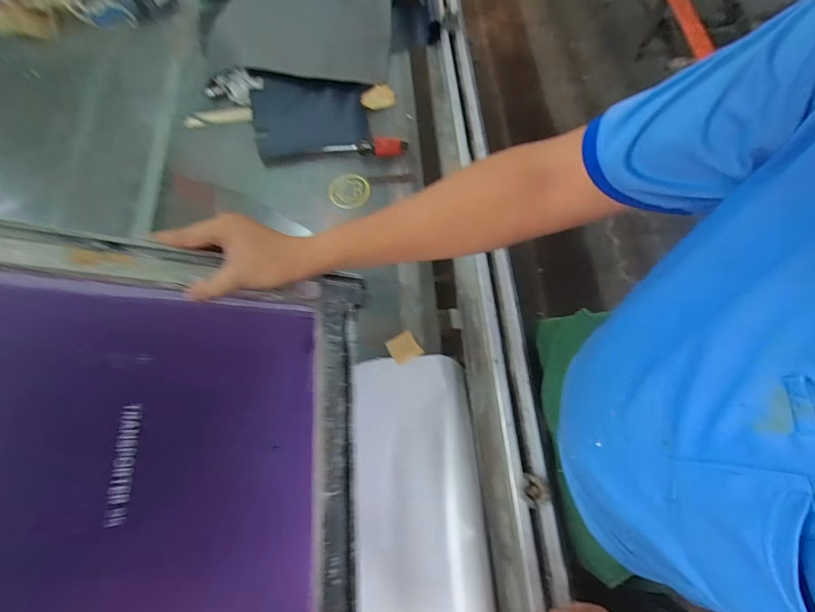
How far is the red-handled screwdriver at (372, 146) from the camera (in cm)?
81.1
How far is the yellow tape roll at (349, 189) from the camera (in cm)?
80.6
